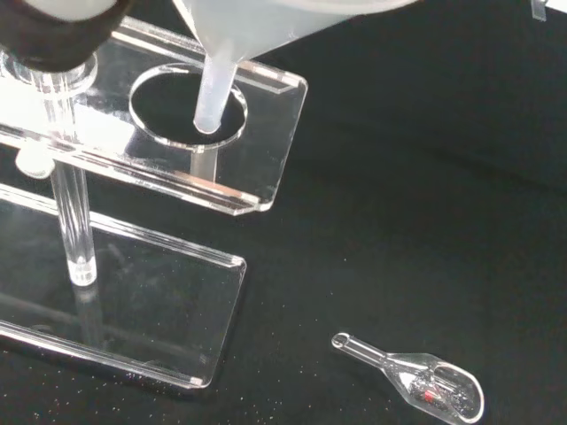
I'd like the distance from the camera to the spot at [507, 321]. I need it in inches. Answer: Approx. 16.6 inches.
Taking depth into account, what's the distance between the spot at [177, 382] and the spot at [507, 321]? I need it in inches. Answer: Approx. 9.9 inches.
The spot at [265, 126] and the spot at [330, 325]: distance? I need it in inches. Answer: Approx. 8.1 inches.
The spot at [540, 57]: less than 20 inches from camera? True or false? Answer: False.
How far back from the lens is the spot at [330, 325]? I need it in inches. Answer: Approx. 15.1 inches.
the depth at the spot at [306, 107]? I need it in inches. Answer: Approx. 19.8 inches.
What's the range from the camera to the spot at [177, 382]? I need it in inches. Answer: Approx. 13.3 inches.
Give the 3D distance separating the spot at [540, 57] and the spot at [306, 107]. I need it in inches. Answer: Approx. 12.6 inches.
